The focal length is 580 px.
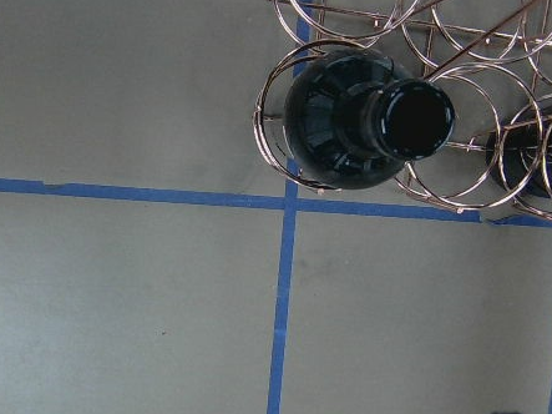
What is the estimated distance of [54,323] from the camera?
17.66 inches

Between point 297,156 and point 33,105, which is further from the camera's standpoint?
point 33,105

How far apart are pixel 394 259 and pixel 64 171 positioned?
0.875 ft

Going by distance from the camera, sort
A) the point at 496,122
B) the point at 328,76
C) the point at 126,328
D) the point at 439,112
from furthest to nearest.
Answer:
the point at 126,328, the point at 496,122, the point at 328,76, the point at 439,112

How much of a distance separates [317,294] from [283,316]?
0.105 ft

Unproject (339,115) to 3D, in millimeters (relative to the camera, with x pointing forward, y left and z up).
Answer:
(258, -28, 41)

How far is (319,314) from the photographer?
463 millimetres

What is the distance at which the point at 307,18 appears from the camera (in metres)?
0.404

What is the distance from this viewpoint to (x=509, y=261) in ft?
1.541

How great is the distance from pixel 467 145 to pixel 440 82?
5.3 centimetres

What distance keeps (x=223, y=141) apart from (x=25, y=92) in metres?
0.152

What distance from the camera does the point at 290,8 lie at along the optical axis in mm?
438

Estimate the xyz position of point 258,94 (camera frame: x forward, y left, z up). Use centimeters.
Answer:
(44.2, 1.3, 8.6)

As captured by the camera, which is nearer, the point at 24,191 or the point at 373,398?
the point at 24,191

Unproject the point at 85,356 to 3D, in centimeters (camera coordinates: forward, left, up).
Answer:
(45.3, 15.1, -11.8)

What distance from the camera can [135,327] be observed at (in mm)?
454

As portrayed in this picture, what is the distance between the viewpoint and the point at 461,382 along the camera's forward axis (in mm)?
477

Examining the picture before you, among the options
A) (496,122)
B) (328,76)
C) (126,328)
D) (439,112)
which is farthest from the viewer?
(126,328)

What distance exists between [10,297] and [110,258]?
0.083 metres

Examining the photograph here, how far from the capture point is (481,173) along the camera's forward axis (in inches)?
18.15

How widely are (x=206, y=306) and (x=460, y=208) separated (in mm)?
209

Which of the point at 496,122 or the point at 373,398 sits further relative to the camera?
the point at 373,398

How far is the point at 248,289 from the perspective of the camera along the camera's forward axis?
0.457 meters
